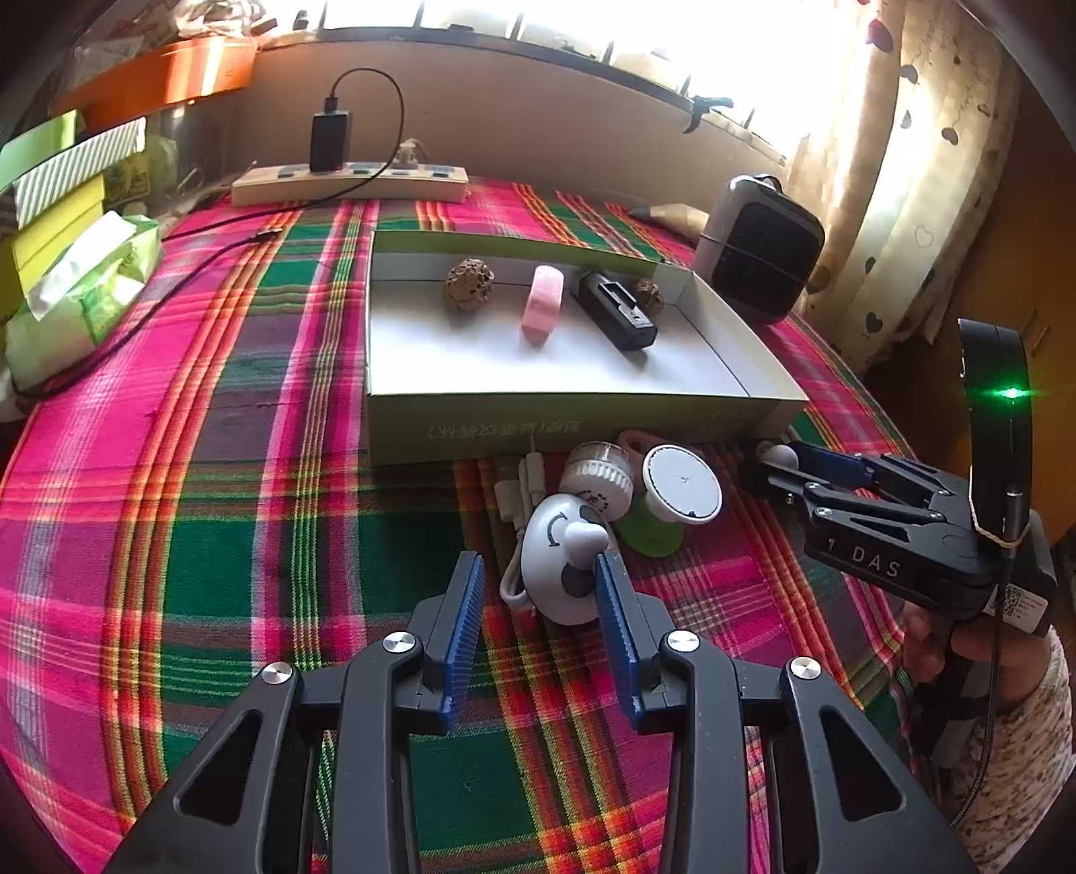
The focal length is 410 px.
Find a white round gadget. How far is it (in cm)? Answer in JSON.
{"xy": [596, 474], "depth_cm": 14.1}
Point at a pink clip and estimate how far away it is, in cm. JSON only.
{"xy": [543, 302], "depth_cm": 21.6}
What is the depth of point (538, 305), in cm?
21.5
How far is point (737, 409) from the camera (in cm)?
19.0
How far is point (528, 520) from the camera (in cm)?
14.1
